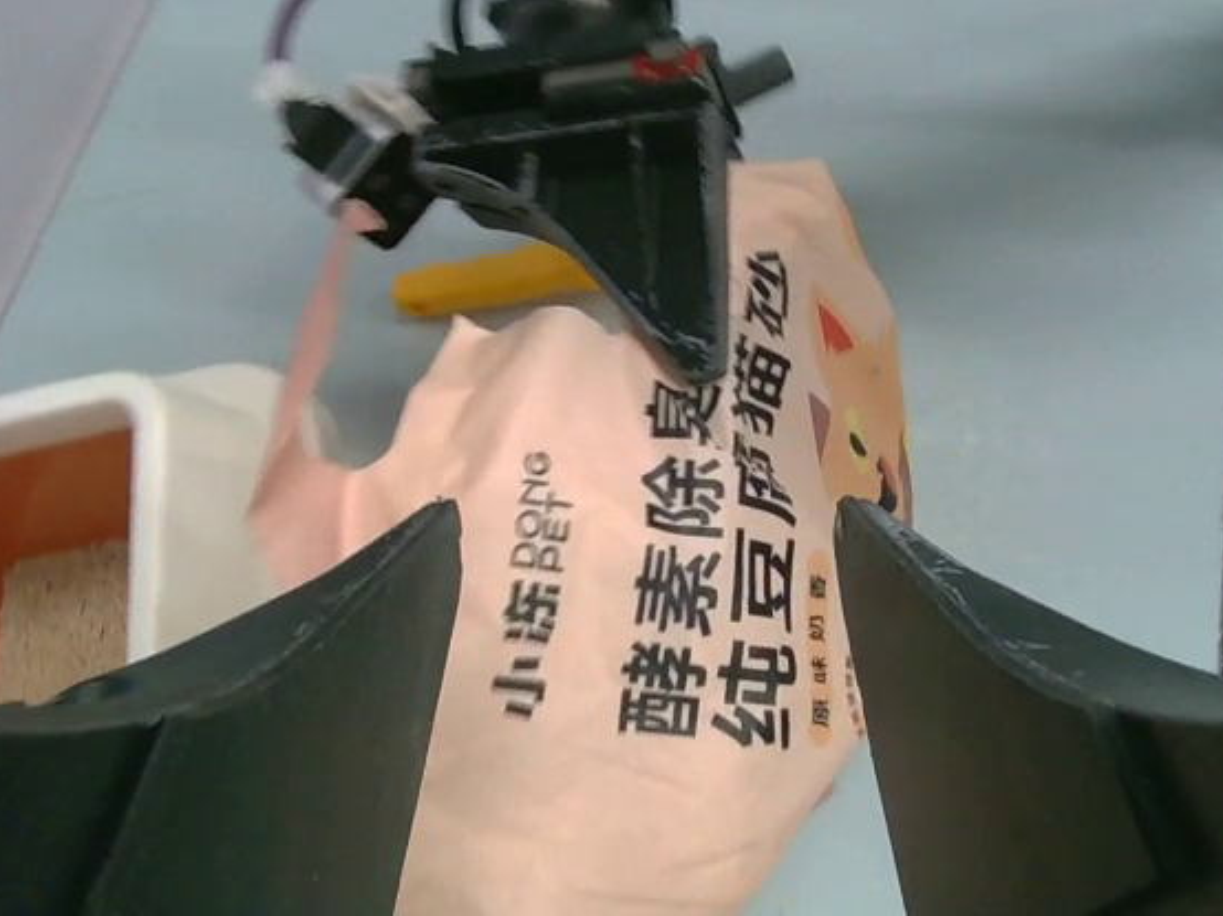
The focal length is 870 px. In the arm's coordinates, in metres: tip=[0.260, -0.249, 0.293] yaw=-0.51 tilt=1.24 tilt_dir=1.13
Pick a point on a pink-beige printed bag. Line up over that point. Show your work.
Pink-beige printed bag: at (647, 722)
Going straight down, the gripper lands at: (724, 576)
Error right in the image ≈ -0.021 m
Error up in the image ≈ -0.038 m
Image right, in the arm's axes = (cos(yaw), sin(yaw)) = (cos(-0.51), sin(-0.51)) = (0.873, -0.488)
Image up, in the arm's axes = (-sin(yaw), cos(yaw)) = (0.488, 0.873)
Move = error right × image right + error up × image up = -0.021 × (0.873, -0.488) + (-0.038) × (0.488, 0.873) = (-0.037, -0.023) m
Goal = tip + move = (0.260, -0.249) + (-0.037, -0.023) = (0.223, -0.272) m
Length of the move = √((-0.037)² + (-0.023)²) = 0.044 m
Already lined up (within 0.02 m)? 0.044 ≥ 0.02, so no
